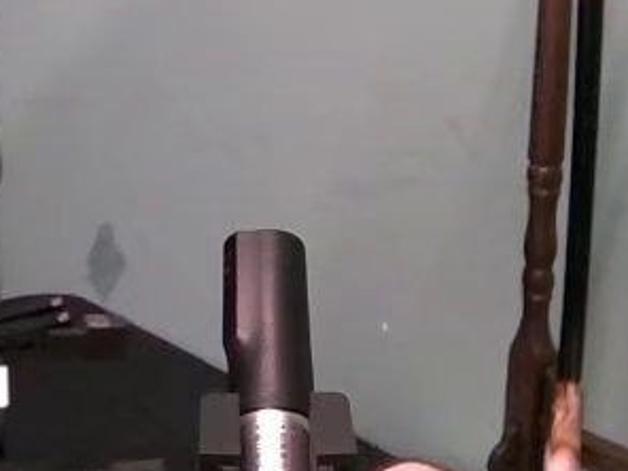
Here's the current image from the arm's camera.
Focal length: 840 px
> For the log: distance between the point at (597, 336) and the point at (278, 109)? Measure in m. Answer in JSON.
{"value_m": 0.260}
> Can you tell how far the marker at (266, 310) is from the camera? Measure in m. Answer in JSON.
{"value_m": 0.168}
> Camera-to-point at (278, 109) range? Measure in m. Answer in JSON.
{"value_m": 0.586}
> If you measured straight from the point at (310, 160) to the marker at (266, 310) with a ruler, what would you get? Measure in m. Answer in JSON.
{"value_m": 0.408}
> Determine whether the point at (310, 160) is positioned farther from the camera than the point at (459, 272). Answer in JSON.
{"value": true}
